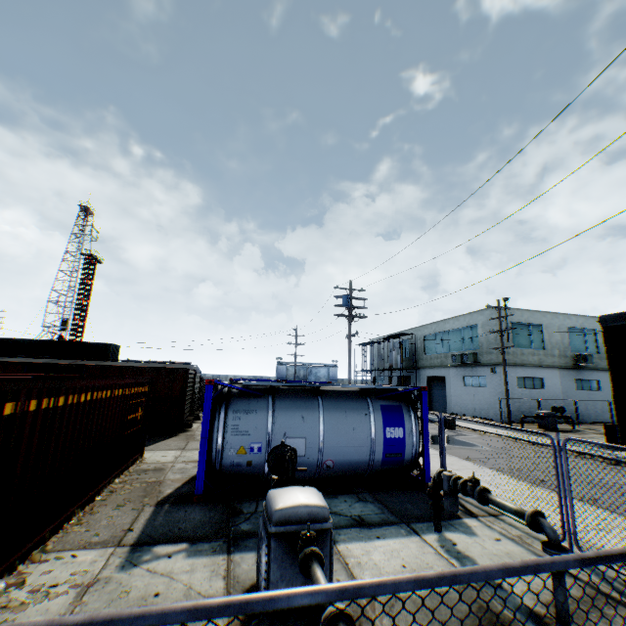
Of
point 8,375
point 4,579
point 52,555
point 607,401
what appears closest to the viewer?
point 4,579

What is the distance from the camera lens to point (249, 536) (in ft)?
20.6

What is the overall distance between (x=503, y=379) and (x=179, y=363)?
25.8 meters

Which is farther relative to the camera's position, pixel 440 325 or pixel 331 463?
pixel 440 325

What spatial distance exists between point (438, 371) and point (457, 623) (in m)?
33.0

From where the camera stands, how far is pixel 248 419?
877cm

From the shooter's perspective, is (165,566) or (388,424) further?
(388,424)

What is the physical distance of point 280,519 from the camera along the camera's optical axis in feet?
14.4

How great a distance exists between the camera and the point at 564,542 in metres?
6.47

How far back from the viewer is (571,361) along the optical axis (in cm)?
2878

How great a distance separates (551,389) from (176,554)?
32.5m

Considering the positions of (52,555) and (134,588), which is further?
(52,555)

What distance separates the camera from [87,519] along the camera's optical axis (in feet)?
22.1

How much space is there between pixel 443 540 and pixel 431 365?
31.4 m

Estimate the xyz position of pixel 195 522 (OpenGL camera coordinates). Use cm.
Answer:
(-256, -455, -679)

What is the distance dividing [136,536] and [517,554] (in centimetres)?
737

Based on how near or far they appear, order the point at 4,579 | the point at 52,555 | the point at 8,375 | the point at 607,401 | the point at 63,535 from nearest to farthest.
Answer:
the point at 4,579
the point at 52,555
the point at 63,535
the point at 8,375
the point at 607,401

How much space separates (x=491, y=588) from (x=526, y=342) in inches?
1124

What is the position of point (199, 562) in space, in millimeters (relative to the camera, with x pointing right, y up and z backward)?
(-1944, -4264, -5340)

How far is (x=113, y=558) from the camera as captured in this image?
540cm

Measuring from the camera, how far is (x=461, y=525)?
7070 millimetres

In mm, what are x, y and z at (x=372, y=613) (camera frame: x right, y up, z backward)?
(813, -4133, -4301)

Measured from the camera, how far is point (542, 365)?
2788cm
